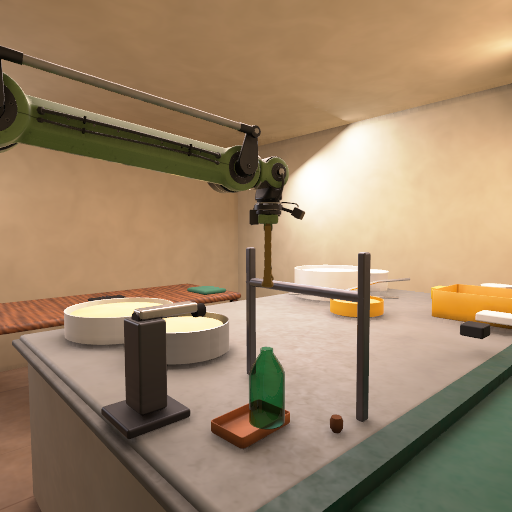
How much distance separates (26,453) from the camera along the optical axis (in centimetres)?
237.2

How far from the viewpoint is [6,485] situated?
2072mm

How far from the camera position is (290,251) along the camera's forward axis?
490.8 cm

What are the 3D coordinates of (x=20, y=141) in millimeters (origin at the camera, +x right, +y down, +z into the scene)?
(-383, -186, 627)

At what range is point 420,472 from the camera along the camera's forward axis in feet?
2.809

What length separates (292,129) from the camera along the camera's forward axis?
14.470 ft

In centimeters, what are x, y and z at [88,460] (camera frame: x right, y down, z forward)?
(-55.7, 68.1, 128.5)

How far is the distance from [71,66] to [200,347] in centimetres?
236.1

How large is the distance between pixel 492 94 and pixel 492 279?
151.8 cm

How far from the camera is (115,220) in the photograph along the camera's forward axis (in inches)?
175.35

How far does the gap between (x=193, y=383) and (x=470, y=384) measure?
0.902 m

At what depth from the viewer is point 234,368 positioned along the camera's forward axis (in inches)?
56.20

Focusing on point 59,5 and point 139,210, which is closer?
point 59,5

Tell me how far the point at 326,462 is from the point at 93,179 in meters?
4.149

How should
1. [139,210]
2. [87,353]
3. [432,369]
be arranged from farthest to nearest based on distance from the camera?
[139,210] > [87,353] > [432,369]

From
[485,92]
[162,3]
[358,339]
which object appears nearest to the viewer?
[358,339]

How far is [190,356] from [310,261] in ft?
11.025

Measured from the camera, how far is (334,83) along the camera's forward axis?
3.045 m

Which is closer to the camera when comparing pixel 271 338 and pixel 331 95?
pixel 271 338

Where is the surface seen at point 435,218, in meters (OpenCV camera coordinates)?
(1.647, -0.344, 3.542)

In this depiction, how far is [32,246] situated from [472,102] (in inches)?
169.74

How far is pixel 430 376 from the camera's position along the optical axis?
1.342m

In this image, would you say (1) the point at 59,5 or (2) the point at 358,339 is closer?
(2) the point at 358,339
